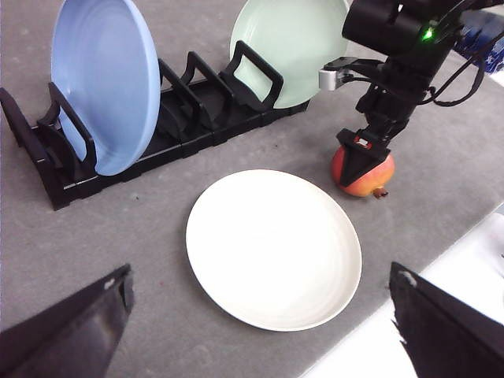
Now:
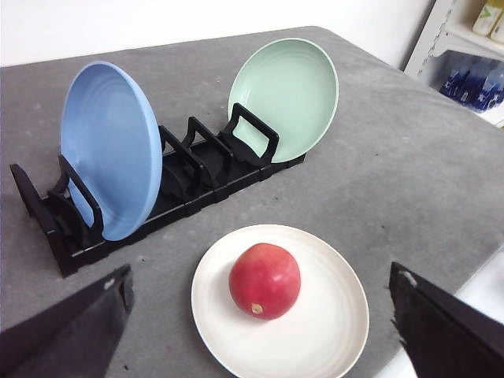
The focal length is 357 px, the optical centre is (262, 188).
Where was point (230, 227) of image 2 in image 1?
[228, 171]
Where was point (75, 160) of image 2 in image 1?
[66, 90]
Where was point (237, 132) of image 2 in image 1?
[238, 73]
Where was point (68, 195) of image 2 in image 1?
[59, 127]
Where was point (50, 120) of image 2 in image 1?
[39, 47]
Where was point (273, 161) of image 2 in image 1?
[275, 106]
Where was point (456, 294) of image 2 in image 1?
[448, 251]
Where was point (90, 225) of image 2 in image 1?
[82, 159]
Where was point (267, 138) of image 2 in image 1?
[270, 81]
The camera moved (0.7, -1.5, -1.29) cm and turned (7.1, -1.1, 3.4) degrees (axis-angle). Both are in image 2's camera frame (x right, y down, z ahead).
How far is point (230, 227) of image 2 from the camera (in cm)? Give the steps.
In image 1: (228, 171)
Lens distortion: small
Without the rotation = (228, 171) rotated by (-7.1, 1.1, -3.4) degrees = (235, 217)
Shift in y = 217 − 227 = -10 px
Pixels from centre = 217 − 188 = 29 px
Depth = (focal length × move down − pixels from centre × move ahead) / shift = (357 × (-1.5) − 29 × (-1.29)) / (-10) = (-535.5 − (-37.41)) / (-10) = -498.09 / (-10) = 49.8 cm
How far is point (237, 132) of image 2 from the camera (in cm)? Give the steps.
In image 1: (238, 73)
Lens distortion: small
Without the rotation = (238, 73) rotated by (-7.1, 1.1, -3.4) degrees = (240, 122)
Shift in y = 122 − 132 = -10 px
Pixels from centre = 122 − 188 = -66 px
Depth = (focal length × move down − pixels from centre × move ahead) / shift = (357 × (-1.5) − (-66) × (-1.29)) / (-10) = (-535.5 − 85.14) / (-10) = -620.64 / (-10) = 62.1 cm
